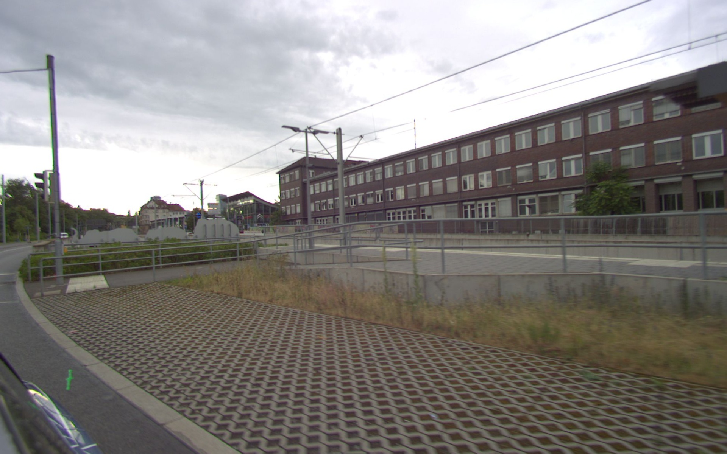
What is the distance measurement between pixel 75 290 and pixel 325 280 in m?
6.94

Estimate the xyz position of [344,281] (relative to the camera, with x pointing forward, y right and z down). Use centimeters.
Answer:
(775, -27, 112)

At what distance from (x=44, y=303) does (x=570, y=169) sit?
169ft

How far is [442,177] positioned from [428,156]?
4277 mm

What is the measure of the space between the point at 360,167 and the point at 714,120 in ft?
154

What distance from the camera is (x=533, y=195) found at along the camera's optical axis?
43001 millimetres

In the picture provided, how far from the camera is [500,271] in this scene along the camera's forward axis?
6.42 meters

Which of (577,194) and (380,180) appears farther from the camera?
(380,180)

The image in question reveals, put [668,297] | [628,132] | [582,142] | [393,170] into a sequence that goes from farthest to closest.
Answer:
[393,170] > [582,142] > [628,132] > [668,297]

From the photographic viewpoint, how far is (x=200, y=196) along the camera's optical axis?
150 ft

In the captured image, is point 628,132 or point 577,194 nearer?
point 628,132

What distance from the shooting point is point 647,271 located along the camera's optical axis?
20.2 ft

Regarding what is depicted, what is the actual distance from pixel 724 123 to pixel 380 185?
141 ft

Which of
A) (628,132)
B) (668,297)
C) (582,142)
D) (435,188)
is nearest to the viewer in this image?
(668,297)

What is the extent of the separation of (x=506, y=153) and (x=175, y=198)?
130 feet

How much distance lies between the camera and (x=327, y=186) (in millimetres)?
79120

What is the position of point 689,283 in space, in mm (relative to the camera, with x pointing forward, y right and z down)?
(5116, 4487, 754)

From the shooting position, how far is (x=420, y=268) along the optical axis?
7312 mm

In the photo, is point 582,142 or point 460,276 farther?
point 582,142

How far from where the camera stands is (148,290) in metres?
9.25

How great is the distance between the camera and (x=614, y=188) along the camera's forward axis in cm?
3423

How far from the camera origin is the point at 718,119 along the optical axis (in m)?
30.3

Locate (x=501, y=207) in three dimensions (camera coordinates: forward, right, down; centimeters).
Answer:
(4628, 1763, -217)
